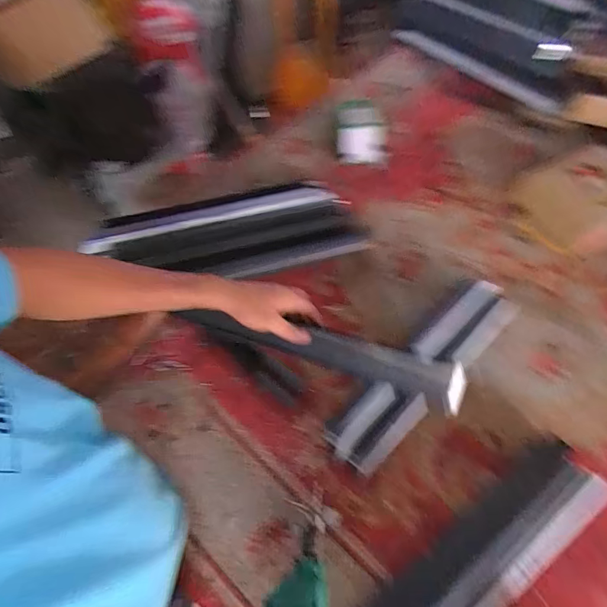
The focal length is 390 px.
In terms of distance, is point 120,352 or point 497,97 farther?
point 497,97

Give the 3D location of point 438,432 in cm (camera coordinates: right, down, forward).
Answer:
(25.2, 24.1, 73.1)

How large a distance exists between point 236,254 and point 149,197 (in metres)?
1.091

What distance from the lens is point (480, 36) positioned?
3.993 ft

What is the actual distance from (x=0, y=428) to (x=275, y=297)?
31.5 cm

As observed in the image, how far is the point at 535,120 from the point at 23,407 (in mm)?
1338

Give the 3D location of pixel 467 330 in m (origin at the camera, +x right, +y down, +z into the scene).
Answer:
(0.332, 0.054, 0.791)

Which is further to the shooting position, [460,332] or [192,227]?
[192,227]

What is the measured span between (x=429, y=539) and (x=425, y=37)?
1438mm

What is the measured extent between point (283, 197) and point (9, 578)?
0.791 m

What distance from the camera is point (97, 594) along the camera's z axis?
0.290 m

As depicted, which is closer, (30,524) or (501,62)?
(30,524)

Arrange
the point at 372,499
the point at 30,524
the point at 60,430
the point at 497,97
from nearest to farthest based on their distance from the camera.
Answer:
the point at 30,524 < the point at 60,430 < the point at 372,499 < the point at 497,97

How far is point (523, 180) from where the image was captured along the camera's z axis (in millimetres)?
994

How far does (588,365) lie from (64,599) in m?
0.932

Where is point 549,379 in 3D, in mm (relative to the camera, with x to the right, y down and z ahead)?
(500, 154, 794)

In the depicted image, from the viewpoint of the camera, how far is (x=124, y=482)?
1.329 ft

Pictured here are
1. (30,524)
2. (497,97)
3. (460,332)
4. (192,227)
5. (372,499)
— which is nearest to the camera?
(30,524)

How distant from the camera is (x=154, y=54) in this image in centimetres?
173.3

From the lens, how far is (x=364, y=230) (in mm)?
914

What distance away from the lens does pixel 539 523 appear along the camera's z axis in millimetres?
620

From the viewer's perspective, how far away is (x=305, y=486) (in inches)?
26.55

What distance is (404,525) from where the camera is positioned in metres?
0.664
